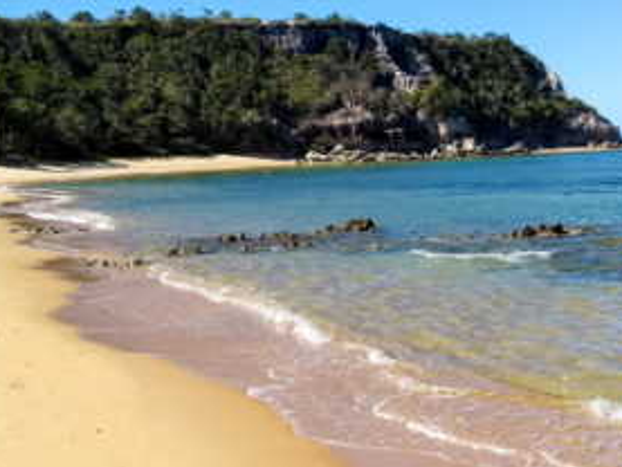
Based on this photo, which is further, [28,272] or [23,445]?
[28,272]

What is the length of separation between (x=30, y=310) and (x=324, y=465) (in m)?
9.12

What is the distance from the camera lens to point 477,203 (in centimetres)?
4054

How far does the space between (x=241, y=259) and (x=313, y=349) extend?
10.5m

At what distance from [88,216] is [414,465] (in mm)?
32295

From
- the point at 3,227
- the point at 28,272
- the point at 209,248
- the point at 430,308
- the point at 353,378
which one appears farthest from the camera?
the point at 3,227

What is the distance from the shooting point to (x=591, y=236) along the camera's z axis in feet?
76.1

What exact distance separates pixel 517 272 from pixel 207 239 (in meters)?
12.8

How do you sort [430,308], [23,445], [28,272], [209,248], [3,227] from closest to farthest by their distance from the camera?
[23,445] < [430,308] < [28,272] < [209,248] < [3,227]

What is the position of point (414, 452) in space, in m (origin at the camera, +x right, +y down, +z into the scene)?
(0.90, 1.88, 7.25)

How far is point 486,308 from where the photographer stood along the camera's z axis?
13.2 metres

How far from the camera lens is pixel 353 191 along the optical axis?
53577 millimetres

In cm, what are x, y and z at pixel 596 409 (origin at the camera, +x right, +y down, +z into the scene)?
(271, 170, 771)

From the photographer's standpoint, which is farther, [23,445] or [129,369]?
[129,369]

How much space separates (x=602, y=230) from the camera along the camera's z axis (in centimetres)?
2518

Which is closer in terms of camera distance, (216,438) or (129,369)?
(216,438)

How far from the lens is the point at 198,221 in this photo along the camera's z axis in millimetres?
34902

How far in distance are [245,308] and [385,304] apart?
7.89 ft

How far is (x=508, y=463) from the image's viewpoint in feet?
22.1

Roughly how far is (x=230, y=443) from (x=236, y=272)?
38.4ft

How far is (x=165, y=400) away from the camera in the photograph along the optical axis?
9.28 metres

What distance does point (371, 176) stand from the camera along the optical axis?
3049 inches

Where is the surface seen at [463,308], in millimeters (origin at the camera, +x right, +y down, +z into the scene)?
(2453, 1213, 13304)
